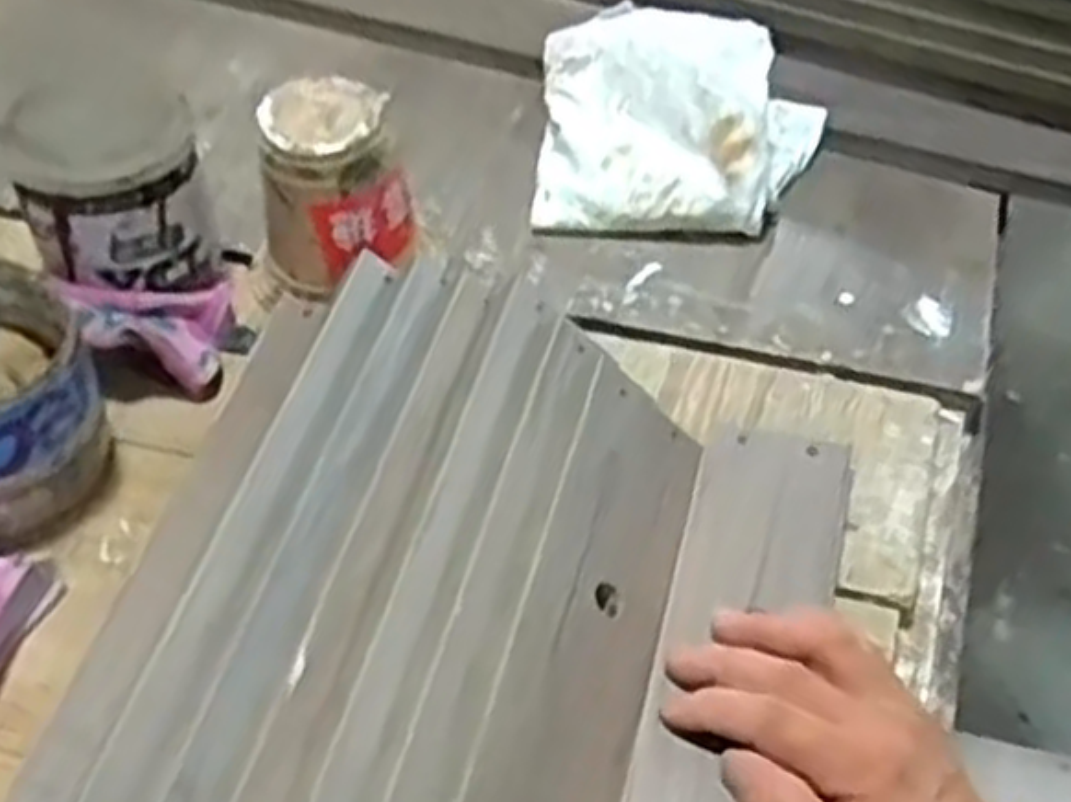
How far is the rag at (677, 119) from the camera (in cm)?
72.8
